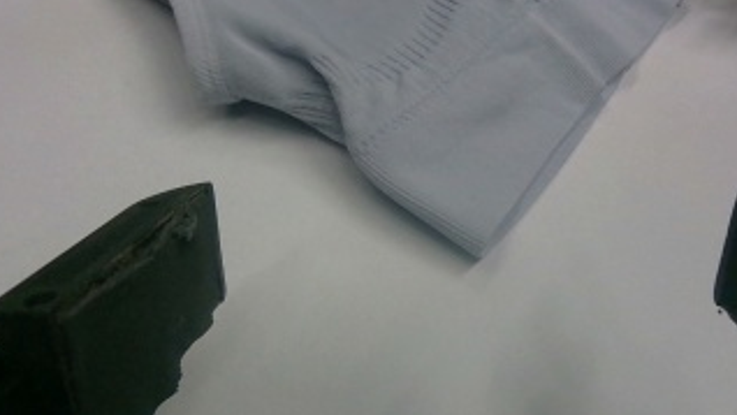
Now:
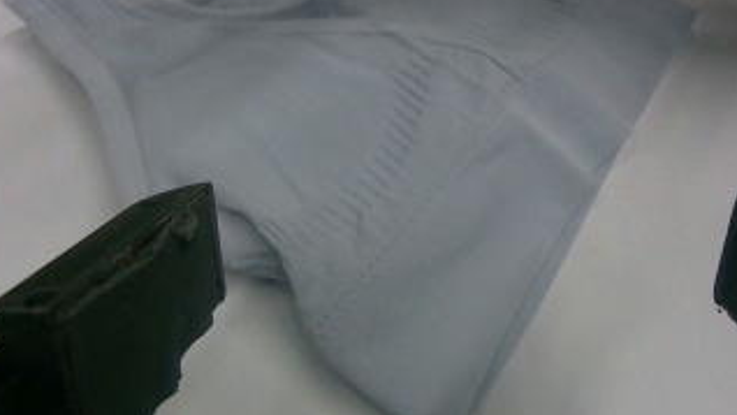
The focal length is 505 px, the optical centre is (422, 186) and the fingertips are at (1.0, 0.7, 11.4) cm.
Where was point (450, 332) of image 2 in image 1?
[480, 172]
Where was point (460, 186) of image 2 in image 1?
[487, 67]
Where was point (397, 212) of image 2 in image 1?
[433, 75]
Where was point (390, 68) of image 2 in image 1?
out of view
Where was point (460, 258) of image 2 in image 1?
[488, 120]
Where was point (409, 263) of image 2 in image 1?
[443, 113]
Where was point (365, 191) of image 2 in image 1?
[403, 59]
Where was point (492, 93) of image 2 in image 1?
[516, 2]
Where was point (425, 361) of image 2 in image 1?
[458, 187]
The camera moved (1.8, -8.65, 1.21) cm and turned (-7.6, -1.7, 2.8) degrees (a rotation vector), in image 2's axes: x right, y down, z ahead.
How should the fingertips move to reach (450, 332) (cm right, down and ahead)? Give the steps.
Same point in image 1: (480, 172)
Lens distortion: small
Without the rotation = (480, 172) rotated by (7.6, 1.7, -2.8) degrees = (494, 101)
Shift in y = 101 − 332 = -231 px
Pixels from centre = 101 − 186 = -85 px
Depth = (focal length × move down − pixels from centre × move ahead) / shift = (505 × (-8.65) − (-85) × 1.21) / (-231) = (-4368.25 − (-102.85)) / (-231) = -4265.4 / (-231) = 18.5 cm
Right of the camera = (x − centre x) × depth / focal length = (450 − 422) × 18.5 / 505 = 1.0 cm
Down from the camera = (y − centre y) × depth / focal length = (332 − 186) × 18.5 / 505 = 5.3 cm
From the fingertips = (right, down, depth) − fingertips = (1.0, 5.3, 18.5) − (1.0, 0.7, 11.4) = (0.0, 4.6, 7.1) cm
Would closing now pinch that exact spot? no
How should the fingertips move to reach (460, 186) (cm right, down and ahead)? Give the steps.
Same point in image 1: (487, 67)
Lens distortion: small
Without the rotation = (487, 67) rotated by (7.6, 1.7, -2.8) degrees = (498, -11)
Shift in y = -11 − 186 = -197 px
Pixels from centre = -11 − 186 = -197 px
Depth = (focal length × move down − pixels from centre × move ahead) / shift = (505 × (-8.65) − (-197) × 1.21) / (-197) = (-4368.25 − (-238.37)) / (-197) = -4129.88 / (-197) = 21.0 cm
Right of the camera = (x − centre x) × depth / focal length = (460 − 422) × 21.0 / 505 = 1.6 cm
Down from the camera = (y − centre y) × depth / focal length = (186 − 186) × 21.0 / 505 = 0.0 cm
From the fingertips = (right, down, depth) − fingertips = (1.6, 0.0, 21.0) − (1.0, 0.7, 11.4) = (0.6, -0.7, 9.6) cm
Would closing now pinch that exact spot? no
